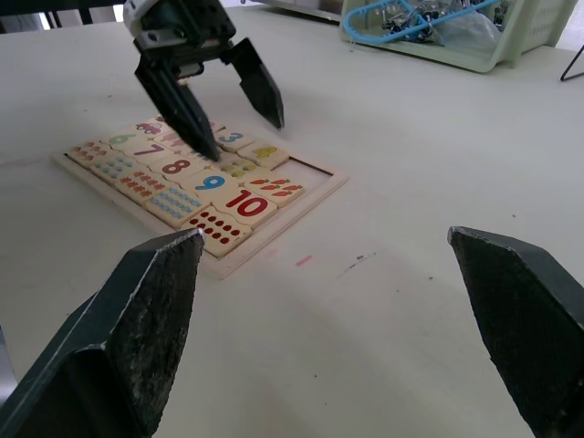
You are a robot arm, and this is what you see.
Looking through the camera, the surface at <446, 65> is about 19 inches away.
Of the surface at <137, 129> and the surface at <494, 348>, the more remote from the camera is the surface at <137, 129>.
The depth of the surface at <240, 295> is 7 inches.
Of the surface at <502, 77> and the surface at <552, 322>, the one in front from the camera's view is the surface at <552, 322>.
